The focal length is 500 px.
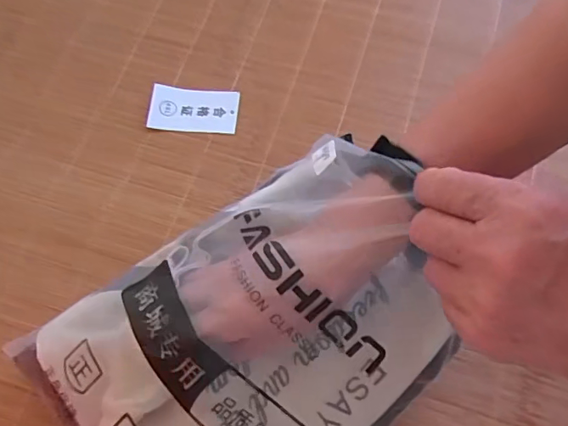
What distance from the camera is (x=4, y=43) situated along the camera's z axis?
1.858ft

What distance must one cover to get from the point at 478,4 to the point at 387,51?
12.2 cm

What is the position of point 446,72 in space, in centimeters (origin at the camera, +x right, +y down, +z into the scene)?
(16.8, -14.6, 51.8)

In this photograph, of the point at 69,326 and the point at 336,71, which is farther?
the point at 336,71

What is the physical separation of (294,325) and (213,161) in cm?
24.0

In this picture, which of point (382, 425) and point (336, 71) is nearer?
point (382, 425)

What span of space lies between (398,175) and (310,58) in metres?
0.29

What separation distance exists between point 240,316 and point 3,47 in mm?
464

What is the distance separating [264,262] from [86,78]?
0.36 metres

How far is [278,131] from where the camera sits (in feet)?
1.67

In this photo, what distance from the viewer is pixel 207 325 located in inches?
12.39

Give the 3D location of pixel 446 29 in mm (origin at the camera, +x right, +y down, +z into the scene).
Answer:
(179, -202, 549)

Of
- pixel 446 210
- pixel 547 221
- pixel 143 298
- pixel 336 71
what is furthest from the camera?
pixel 336 71

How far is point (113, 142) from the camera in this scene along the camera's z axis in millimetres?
510

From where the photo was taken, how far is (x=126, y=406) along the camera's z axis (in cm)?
34.2

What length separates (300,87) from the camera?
53.1 centimetres

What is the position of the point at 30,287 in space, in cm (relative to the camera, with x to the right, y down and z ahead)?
(-23.2, 6.8, 45.6)

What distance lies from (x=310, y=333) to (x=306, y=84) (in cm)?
30.5

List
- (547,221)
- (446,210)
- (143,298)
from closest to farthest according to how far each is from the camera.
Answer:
(547,221) < (446,210) < (143,298)

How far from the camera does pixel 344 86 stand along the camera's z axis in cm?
52.6

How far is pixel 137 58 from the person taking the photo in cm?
55.2

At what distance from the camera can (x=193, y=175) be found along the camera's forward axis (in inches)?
19.49

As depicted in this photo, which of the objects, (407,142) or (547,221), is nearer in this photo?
(547,221)
